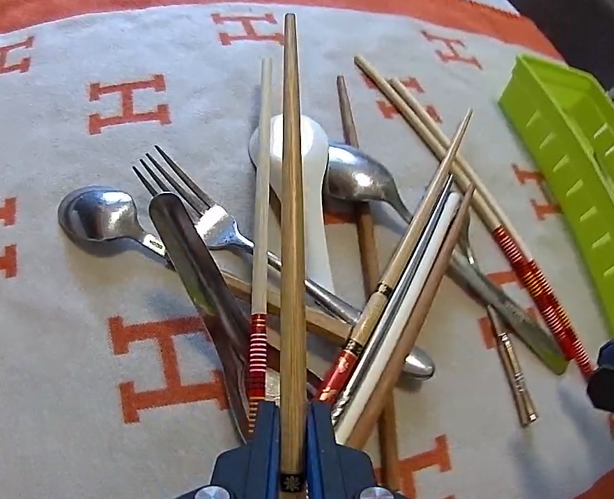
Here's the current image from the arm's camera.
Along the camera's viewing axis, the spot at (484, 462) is 17.5 cm out.
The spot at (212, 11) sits 27.8 cm from the camera.
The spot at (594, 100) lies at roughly 31.7 cm from the camera.
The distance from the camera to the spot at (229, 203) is 20.5 cm.
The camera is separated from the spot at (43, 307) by 15.9 cm.
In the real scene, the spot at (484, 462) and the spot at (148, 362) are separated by 16.2 cm, point to point.
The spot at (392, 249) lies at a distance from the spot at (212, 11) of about 21.9 cm.
